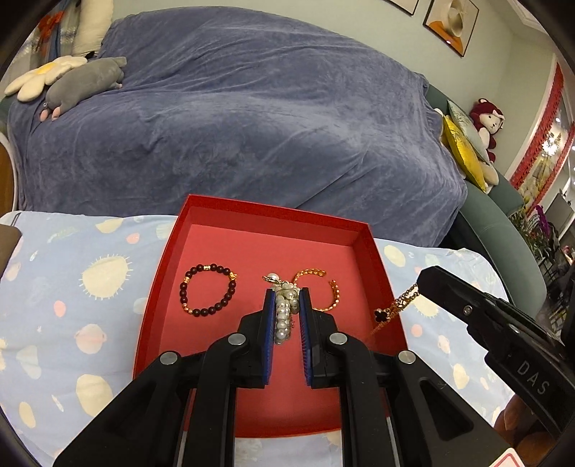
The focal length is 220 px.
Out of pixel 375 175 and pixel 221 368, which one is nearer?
pixel 221 368

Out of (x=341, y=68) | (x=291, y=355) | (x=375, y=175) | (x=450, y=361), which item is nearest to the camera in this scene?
(x=291, y=355)

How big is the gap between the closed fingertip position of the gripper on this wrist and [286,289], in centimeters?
0.6

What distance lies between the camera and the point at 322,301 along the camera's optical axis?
0.820ft

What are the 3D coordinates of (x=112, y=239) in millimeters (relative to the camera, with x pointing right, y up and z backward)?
(-224, 3, -217)

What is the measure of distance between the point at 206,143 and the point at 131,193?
0.320 m

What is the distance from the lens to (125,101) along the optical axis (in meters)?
0.510

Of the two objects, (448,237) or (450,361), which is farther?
(448,237)

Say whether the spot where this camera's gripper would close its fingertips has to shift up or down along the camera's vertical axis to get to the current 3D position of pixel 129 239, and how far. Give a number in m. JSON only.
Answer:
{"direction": "up", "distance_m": 0.037}

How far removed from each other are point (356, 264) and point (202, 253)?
0.203m

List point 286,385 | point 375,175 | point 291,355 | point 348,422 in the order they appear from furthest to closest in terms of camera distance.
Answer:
point 375,175
point 291,355
point 286,385
point 348,422

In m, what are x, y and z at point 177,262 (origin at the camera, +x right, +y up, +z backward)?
(-0.124, -0.023, -0.226)

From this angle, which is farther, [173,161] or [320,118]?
[320,118]

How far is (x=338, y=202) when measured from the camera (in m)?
0.761

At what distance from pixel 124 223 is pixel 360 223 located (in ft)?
1.055

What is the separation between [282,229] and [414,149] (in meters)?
0.932

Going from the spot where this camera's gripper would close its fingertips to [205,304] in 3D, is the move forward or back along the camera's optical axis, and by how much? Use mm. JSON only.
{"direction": "forward", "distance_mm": 81}

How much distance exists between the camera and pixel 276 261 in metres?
0.272

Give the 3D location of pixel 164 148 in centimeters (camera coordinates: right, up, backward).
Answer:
(-37.3, 27.8, -54.9)

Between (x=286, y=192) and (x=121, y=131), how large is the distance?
1.916ft

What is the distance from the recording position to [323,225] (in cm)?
29.2

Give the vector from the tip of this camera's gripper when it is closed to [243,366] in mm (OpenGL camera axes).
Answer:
(-16, -10, 61)

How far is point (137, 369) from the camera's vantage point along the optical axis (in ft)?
0.376

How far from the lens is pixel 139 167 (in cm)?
56.2

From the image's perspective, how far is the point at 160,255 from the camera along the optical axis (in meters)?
0.231

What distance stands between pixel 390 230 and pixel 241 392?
847 millimetres

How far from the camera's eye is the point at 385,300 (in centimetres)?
22.8
